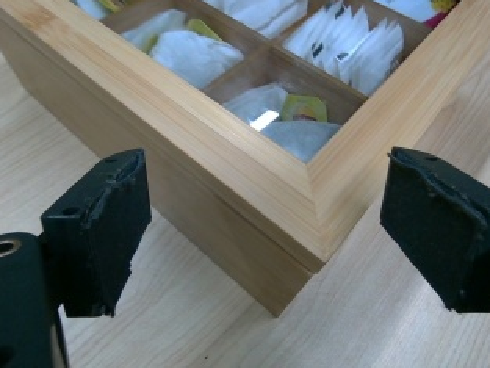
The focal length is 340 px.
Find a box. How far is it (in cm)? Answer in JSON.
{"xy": [265, 209], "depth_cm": 10.8}
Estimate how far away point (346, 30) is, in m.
0.177
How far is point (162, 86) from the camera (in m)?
0.131
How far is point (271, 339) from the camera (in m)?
0.163
